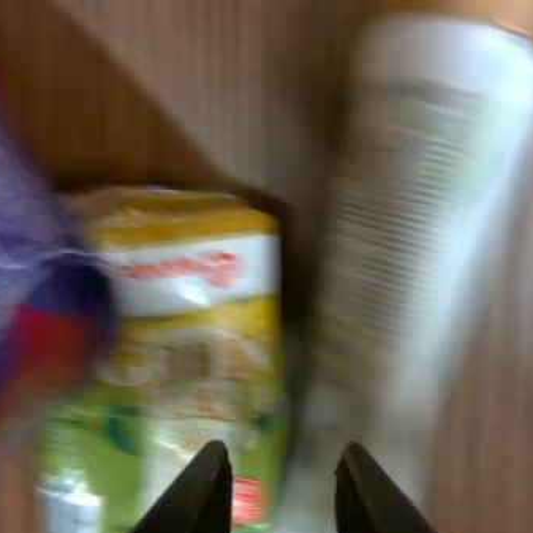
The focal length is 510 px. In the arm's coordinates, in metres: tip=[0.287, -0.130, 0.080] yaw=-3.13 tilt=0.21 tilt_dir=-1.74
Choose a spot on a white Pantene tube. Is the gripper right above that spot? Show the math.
White Pantene tube: pixel (456, 78)
Spot straight below the gripper: (274, 357)
Gap right in the picture: about 0.059 m
Gap up in the picture: about 0.084 m
Picture right, in the arm's axes = (cos(yaw), sin(yaw)) = (cos(-3.13), sin(-3.13)) = (-1.000, -0.012)
Picture up, in the arm's axes = (-sin(yaw), cos(yaw)) = (0.012, -1.000)
Move = gap right * picture right + gap up * picture up = 0.059 * (-1.000, -0.012) + 0.084 * (0.012, -1.000) = (-0.058, -0.085) m
Goal = tip + move = (0.287, -0.130) + (-0.058, -0.085) = (0.229, -0.215) m
Length of the move = sqrt((-0.058)^2 + (-0.085)^2) = 0.103 m
Lined up (within 0.02 m)? 0.103 >= 0.02, so no
